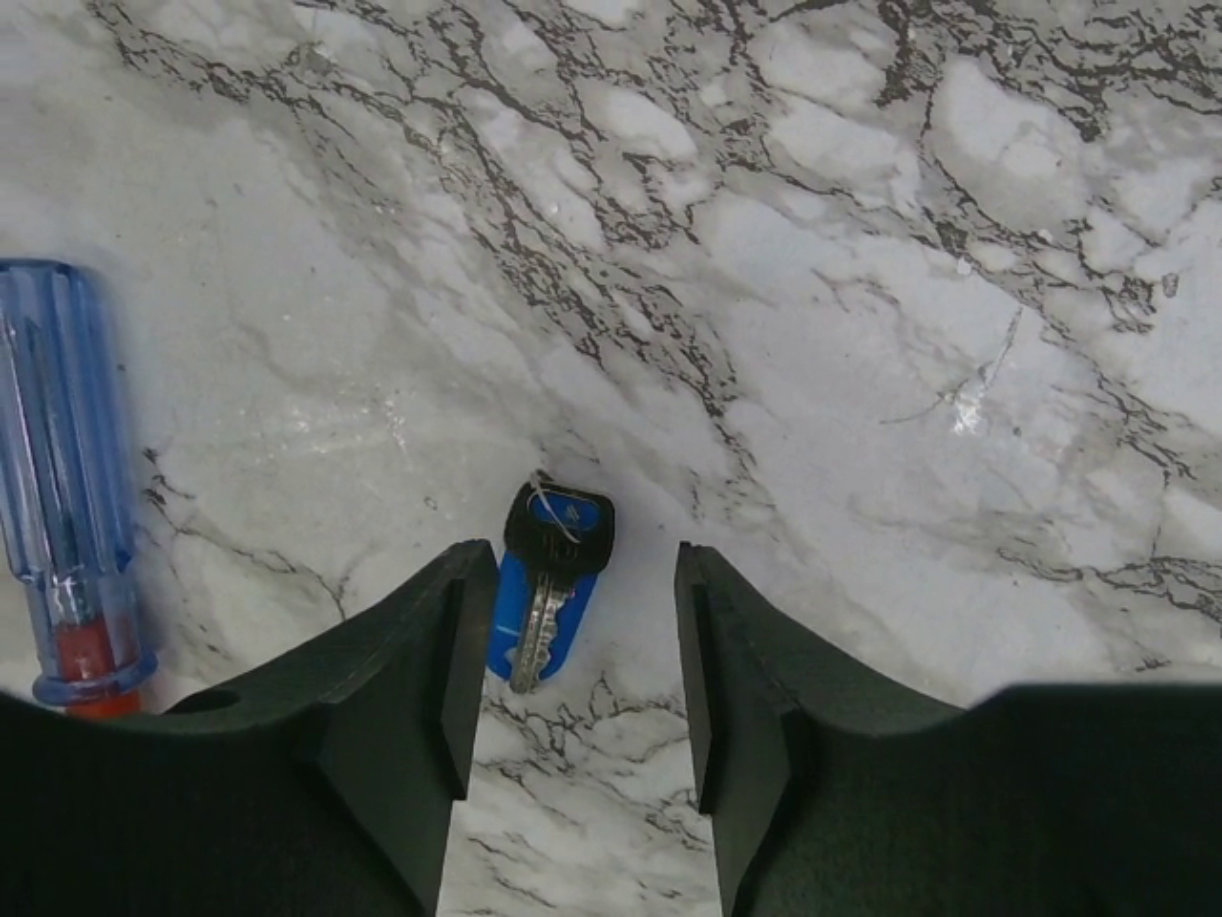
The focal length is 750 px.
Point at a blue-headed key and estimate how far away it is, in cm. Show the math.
Pixel: (558, 526)
Edges: (508, 679), (575, 489)
Size in the image = √((575 − 508)² + (679 − 489)²) = 201 px
True size ≈ 4.9 cm
Distance = focal length × true size ÷ size in the image = 750 × 4.9 ÷ 201 = 18.3 cm
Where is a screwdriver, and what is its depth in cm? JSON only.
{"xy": [65, 472], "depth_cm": 15.8}
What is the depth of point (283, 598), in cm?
17.9
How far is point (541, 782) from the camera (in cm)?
18.8
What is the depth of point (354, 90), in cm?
15.3
